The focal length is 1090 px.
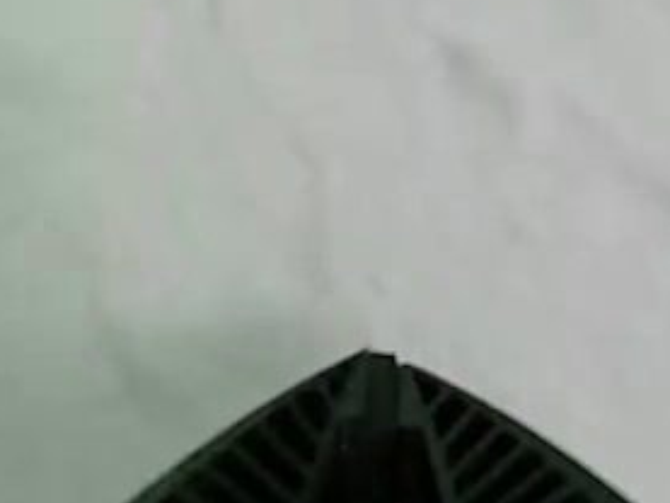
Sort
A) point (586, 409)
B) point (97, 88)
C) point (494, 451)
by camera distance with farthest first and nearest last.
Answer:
point (97, 88) → point (586, 409) → point (494, 451)

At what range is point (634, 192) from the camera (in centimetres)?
14.2

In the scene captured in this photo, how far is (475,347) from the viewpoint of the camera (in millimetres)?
144

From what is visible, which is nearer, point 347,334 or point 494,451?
point 494,451

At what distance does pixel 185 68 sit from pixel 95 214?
0.02 m

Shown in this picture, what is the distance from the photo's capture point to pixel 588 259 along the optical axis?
0.14 meters

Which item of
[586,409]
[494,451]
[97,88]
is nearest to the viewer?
[494,451]

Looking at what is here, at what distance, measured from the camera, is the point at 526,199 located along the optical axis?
0.478 ft

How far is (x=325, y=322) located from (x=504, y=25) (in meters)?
0.05

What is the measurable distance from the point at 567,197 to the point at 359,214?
2.9 cm

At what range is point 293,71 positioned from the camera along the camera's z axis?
0.513 ft

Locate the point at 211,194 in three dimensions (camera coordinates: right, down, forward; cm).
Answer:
(-1.7, -0.8, 15.7)

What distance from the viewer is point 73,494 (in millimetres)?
155

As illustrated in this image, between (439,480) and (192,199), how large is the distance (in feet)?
0.22

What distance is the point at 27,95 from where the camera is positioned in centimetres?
16.6

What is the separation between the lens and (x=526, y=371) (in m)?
0.14

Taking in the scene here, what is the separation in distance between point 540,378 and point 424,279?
2.0 centimetres

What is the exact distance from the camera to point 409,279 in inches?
5.82

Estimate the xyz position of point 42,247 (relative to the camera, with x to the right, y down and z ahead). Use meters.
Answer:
(-0.042, -0.001, 0.162)

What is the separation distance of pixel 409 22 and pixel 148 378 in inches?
2.42

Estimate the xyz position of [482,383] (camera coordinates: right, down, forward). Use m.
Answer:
(0.019, 0.017, 0.144)

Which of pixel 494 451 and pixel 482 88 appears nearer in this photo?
pixel 494 451

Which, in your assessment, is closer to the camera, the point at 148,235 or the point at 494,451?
the point at 494,451
